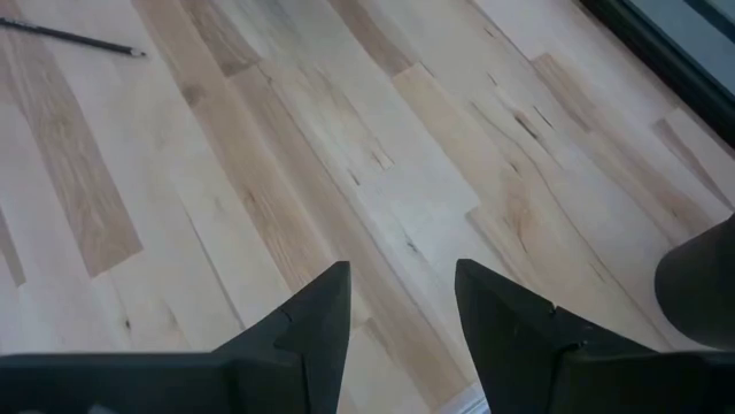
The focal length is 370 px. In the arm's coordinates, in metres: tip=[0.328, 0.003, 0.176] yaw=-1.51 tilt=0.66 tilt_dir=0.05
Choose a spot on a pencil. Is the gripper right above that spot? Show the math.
Pencil: pixel (126, 50)
Where the gripper would land: (380, 305)
Error right in the picture ≈ -0.252 m
Error up in the picture ≈ 0.246 m
Picture right, in the arm's axes = (cos(yaw), sin(yaw)) = (cos(-1.51), sin(-1.51)) = (0.061, -0.998)
Picture up, in the arm's axes = (-sin(yaw), cos(yaw)) = (0.998, 0.061)
Move = error right · picture right + error up · picture up = -0.252 · (0.061, -0.998) + 0.246 · (0.998, 0.061) = (0.230, 0.267) m
New position = tip + move = (0.328, 0.003) + (0.230, 0.267) = (0.558, 0.270) m
Length of the move = √(0.230² + 0.267²) = 0.352 m
Lined up (within 0.02 m)? 0.352 ≥ 0.02, so no
